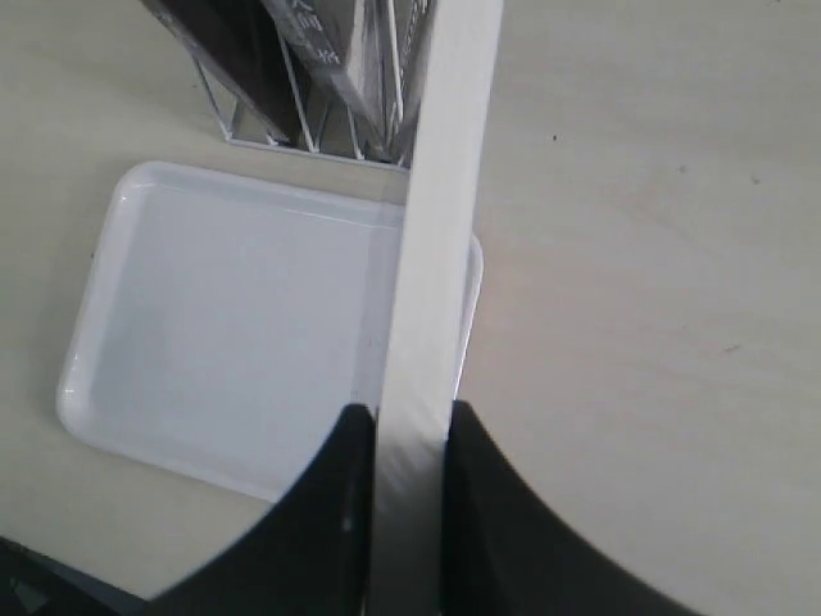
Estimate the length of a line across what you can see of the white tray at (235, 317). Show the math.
Real size ≈ 19.5 cm
Opposite edges: (196, 478), (274, 184)
Size in pixels = sqrt((274 - 196)^2 + (478 - 184)^2) = 304 px
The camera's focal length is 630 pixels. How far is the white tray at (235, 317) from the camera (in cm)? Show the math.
Distance = focal length * real size / size in pixels = 630 * 19.5 / 304 = 40.4 cm
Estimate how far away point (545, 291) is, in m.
0.379
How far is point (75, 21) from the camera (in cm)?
48.1
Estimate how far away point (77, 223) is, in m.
0.454
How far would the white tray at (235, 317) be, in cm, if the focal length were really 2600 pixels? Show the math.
Distance = focal length * real size / size in pixels = 2600 * 19.5 / 304 = 166.8 cm
